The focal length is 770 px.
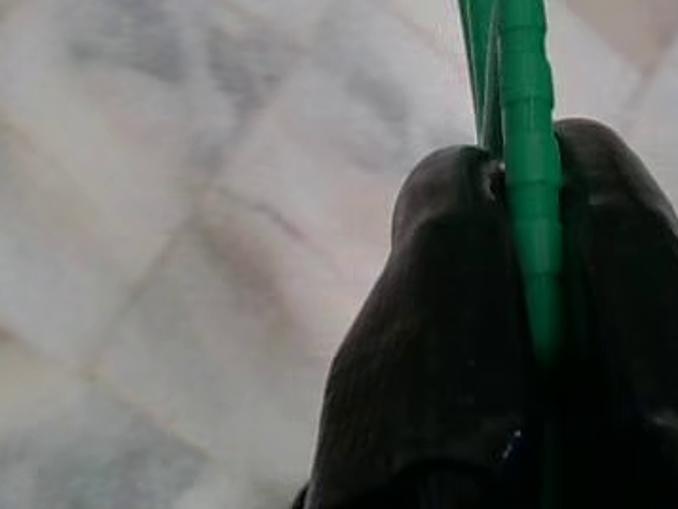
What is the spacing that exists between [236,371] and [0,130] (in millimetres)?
317

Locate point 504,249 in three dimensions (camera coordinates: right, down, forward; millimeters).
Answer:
(14, 0, 66)

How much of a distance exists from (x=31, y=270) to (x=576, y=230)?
27.84 inches

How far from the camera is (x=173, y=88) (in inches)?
28.67

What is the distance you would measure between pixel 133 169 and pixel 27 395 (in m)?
0.21

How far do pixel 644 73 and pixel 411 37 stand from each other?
0.23m

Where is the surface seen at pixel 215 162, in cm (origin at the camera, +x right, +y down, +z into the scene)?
(-11.0, -8.5, 71.3)

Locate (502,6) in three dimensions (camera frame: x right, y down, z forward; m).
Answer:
(0.017, -0.026, 0.079)

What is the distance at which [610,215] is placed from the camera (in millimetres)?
67

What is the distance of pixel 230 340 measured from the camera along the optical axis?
2.257 feet

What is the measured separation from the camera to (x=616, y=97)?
69.3 centimetres

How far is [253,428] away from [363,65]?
0.34m

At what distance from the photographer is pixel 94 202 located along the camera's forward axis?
0.72m

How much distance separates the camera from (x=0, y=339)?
70.6 centimetres

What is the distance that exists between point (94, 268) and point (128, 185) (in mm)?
80

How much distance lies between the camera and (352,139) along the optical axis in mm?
704

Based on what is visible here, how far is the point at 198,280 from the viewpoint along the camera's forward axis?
0.70 meters

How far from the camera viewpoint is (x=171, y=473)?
26.61 inches
